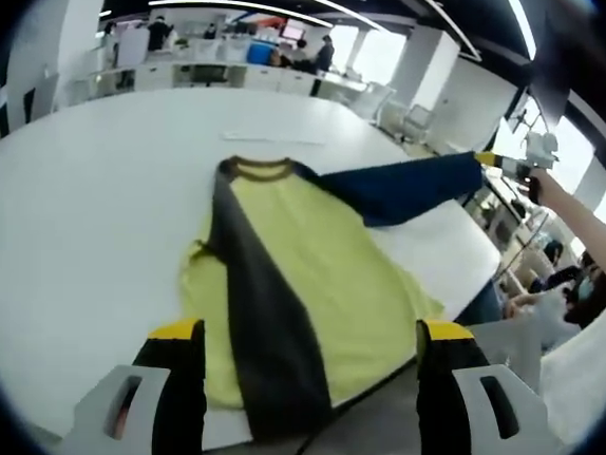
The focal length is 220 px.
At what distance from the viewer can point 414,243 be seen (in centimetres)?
42.3

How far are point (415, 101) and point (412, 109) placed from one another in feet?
1.782

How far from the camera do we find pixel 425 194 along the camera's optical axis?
1.290 ft

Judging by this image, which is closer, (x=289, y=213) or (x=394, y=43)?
(x=289, y=213)

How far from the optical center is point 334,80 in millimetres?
2486

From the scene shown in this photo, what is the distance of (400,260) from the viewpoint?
37.5 centimetres

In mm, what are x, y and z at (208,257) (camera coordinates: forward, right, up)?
(272, -123, -38)

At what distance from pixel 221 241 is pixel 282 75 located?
7.881ft

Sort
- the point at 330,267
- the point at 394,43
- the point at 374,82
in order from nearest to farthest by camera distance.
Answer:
the point at 330,267 → the point at 374,82 → the point at 394,43

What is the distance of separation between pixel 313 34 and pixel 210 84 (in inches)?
143.25

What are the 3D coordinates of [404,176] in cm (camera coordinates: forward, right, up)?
(39.3, 19.6, 9.8)

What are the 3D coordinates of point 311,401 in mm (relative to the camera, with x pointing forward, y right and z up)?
(176, 8, -177)

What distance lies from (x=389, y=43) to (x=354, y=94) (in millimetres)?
3301

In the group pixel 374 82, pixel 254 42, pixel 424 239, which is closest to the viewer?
pixel 424 239

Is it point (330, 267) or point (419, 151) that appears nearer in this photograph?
point (330, 267)

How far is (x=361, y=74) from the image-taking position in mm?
4024

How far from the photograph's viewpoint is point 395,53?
3842 millimetres

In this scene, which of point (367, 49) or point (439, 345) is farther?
point (367, 49)

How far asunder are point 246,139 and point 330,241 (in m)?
0.360

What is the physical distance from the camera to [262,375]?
0.608 ft

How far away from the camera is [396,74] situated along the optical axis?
354.8 cm

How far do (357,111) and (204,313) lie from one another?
7.967 ft

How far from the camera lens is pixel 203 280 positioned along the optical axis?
24.8 cm
